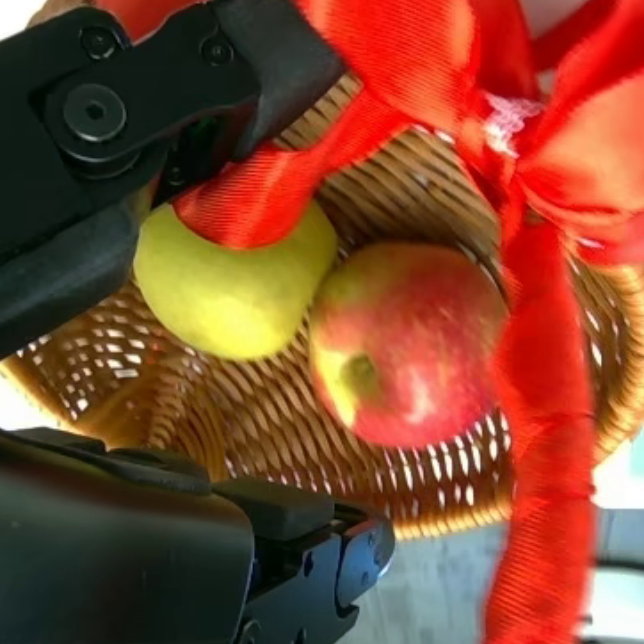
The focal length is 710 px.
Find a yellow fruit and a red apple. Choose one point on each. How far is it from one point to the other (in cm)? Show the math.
Yellow fruit: at (226, 276), depth: about 20.2 cm
Red apple: at (402, 342), depth: about 19.6 cm
Difference in the image plane: about 5.3 cm
Depth difference = 20.2 - 19.6 = 0.6 cm
Total distance = sqrt(difference in the image plane^2 + depth difference^2) = sqrt(5.3^2 + 0.6^2) = 5.3 cm
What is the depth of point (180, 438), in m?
0.269
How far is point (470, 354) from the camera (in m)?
0.194
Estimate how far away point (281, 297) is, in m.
0.205
